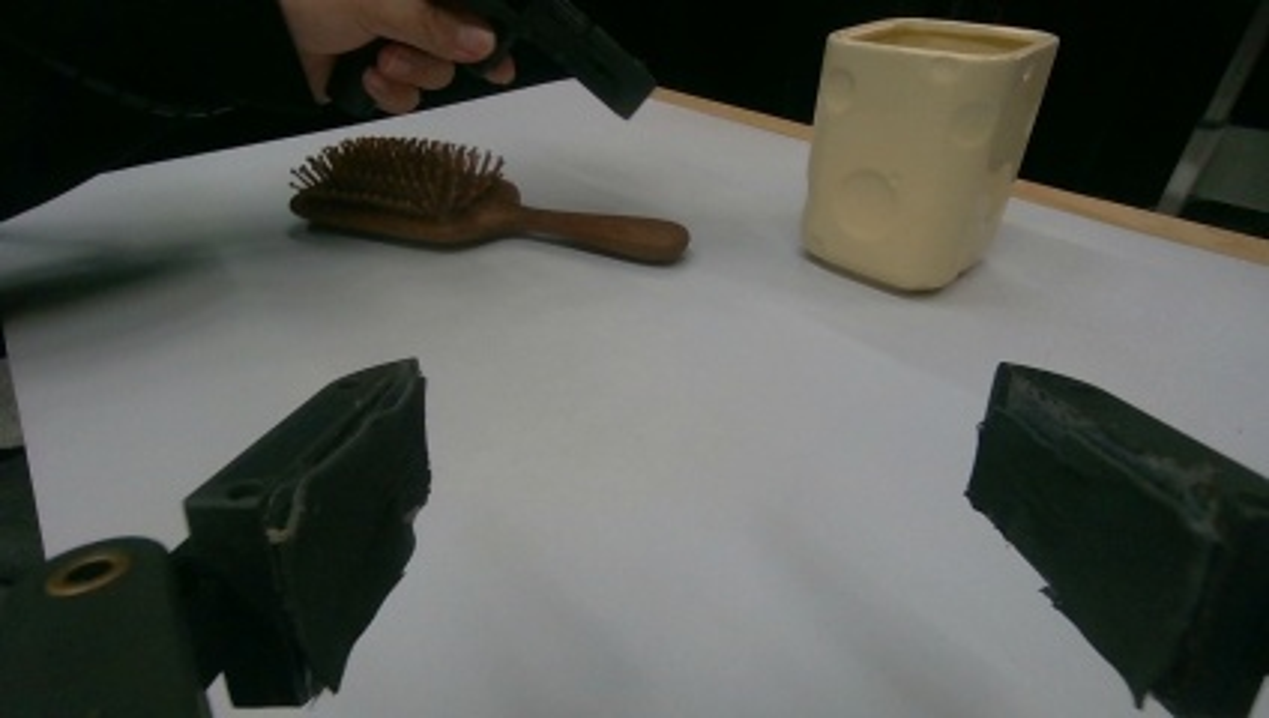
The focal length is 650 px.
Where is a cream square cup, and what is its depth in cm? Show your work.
Pixel: (920, 148)
Endpoints: (811, 138), (1018, 168)
Size in pixels = √((1018 - 811)² + (168 - 138)²) = 209 px
Real size ≈ 9.6 cm
Depth = focal length × real size / size in pixels = 650 × 9.6 / 209 = 29.9 cm
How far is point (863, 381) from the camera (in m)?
0.264
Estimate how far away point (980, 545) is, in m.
0.197
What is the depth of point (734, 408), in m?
0.251
